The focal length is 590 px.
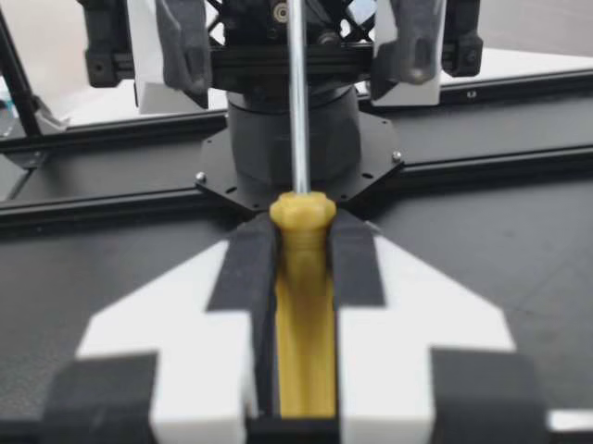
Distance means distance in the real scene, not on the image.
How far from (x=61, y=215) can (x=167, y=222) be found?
10.8cm

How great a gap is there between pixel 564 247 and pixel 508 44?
0.37 metres

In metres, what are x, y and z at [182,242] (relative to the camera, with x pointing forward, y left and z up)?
(0.538, 0.102, -0.011)

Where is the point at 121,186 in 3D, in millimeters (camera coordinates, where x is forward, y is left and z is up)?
(630, 184, 47)

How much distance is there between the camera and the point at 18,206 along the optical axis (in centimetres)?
58.6

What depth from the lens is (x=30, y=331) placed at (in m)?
0.46

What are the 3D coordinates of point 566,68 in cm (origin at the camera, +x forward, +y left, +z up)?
(73.5, -34.0, 20.2)

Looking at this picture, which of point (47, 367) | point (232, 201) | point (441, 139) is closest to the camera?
point (47, 367)

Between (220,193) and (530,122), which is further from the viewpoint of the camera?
(530,122)

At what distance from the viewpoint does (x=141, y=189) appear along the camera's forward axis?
62.1cm

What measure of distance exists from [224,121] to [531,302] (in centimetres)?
42.5

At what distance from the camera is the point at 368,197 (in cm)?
57.1

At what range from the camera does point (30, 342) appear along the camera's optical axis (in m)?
0.45

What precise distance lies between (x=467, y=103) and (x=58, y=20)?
49.0 centimetres

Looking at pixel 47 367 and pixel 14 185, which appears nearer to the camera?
pixel 47 367

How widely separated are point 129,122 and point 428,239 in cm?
40.4

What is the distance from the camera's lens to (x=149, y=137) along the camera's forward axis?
719 mm

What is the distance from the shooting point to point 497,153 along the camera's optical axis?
58.6cm

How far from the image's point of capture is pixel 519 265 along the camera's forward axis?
47.1cm

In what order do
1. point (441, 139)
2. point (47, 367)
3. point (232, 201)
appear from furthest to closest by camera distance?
point (441, 139), point (232, 201), point (47, 367)

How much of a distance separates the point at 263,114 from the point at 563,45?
45.4 cm

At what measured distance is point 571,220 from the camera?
514 mm

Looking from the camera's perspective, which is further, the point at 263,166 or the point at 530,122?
the point at 530,122
